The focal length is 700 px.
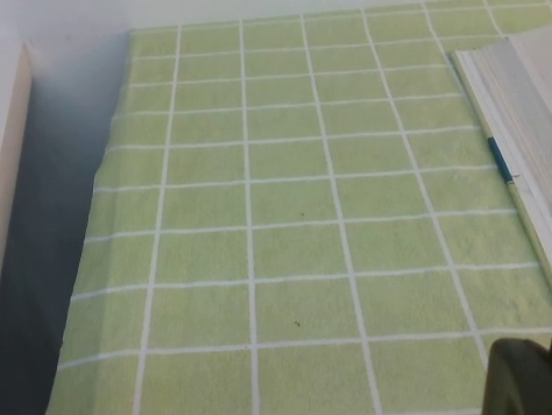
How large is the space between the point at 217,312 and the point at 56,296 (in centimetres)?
48.2

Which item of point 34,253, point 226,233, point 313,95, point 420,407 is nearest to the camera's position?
point 420,407

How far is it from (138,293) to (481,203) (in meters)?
0.188

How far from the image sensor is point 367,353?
1.003 feet

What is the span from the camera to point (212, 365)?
30.4 centimetres

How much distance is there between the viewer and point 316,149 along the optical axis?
43.0 cm

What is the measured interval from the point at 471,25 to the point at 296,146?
0.704 ft

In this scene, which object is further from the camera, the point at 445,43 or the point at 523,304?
the point at 445,43

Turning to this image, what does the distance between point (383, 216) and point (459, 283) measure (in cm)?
6.0

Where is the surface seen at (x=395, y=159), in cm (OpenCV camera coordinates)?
(7.1, -2.9, 41.8)

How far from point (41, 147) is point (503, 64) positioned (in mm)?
402

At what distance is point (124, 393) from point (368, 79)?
0.958 feet

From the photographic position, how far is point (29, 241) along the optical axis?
708mm

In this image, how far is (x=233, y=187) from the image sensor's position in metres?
0.402

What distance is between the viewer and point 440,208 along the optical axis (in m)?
0.381

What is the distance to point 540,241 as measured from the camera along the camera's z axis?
1.160ft

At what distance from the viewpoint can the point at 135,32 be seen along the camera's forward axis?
1.879 ft

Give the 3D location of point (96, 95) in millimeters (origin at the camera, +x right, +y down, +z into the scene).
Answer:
(-157, -98, 613)

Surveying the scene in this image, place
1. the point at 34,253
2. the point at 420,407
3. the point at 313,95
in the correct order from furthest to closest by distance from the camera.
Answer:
the point at 34,253
the point at 313,95
the point at 420,407

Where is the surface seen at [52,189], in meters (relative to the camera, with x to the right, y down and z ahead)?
(-0.213, -0.017, 0.671)

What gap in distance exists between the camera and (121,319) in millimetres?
327

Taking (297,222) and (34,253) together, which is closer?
(297,222)
